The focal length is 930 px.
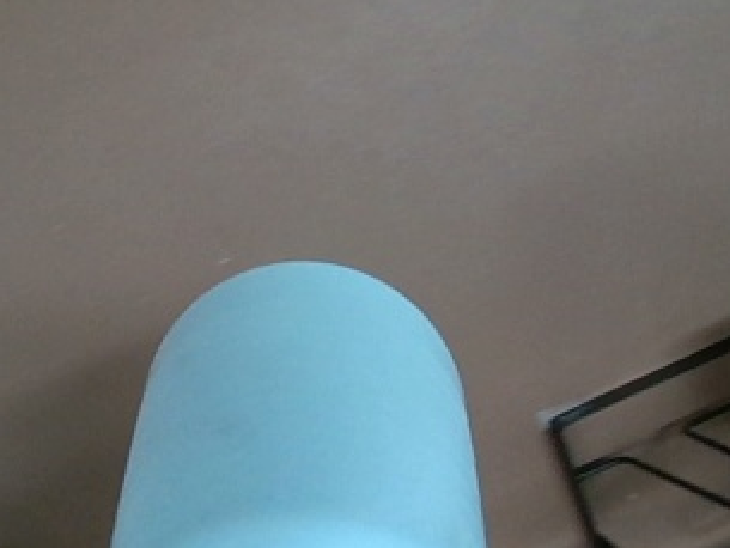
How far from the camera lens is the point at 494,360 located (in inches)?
16.27

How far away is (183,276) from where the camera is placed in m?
0.385

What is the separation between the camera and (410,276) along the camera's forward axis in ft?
1.324

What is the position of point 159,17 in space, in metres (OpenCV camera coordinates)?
(-0.083, -0.103, 0.376)

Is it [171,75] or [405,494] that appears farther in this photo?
[171,75]

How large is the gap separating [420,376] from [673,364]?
0.959 ft

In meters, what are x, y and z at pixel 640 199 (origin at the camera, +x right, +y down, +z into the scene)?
(0.125, -0.033, 0.421)

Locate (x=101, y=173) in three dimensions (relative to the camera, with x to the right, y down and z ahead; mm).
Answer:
(-107, -41, 376)

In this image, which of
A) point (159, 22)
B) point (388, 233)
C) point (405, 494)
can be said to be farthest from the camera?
point (388, 233)

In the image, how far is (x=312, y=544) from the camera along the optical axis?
0.120 metres

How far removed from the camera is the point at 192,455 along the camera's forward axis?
0.466ft

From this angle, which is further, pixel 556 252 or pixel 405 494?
pixel 556 252

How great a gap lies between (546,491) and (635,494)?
43mm

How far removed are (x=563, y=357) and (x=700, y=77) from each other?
142 millimetres

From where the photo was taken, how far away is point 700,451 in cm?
43.3

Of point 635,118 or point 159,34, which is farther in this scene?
point 635,118

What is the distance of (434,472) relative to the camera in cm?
14.4

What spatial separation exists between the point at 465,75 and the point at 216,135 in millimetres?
110

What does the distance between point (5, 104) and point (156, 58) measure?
62mm

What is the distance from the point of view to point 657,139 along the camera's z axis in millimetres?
421

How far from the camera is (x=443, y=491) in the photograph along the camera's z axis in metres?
0.141

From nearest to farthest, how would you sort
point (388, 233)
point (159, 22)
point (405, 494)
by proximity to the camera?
1. point (405, 494)
2. point (159, 22)
3. point (388, 233)

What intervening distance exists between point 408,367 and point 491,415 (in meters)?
0.254
